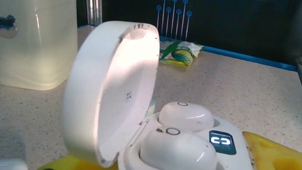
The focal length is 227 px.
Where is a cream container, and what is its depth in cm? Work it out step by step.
Position in the image: (35, 30)
Edges: (11, 27), (76, 27)
Size in pixels = 76 − 11 = 65 px
True size ≈ 11.3 cm
Depth = focal length × true size / size in pixels = 227 × 11.3 / 65 = 39.5 cm
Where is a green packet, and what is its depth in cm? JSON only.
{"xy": [180, 51], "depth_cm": 58.0}
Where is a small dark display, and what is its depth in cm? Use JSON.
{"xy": [222, 141], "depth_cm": 7.0}
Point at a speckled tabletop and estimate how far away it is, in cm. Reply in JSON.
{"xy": [255, 94], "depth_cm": 48.8}
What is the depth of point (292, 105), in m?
0.46
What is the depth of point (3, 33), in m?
0.36
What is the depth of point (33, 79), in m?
0.40
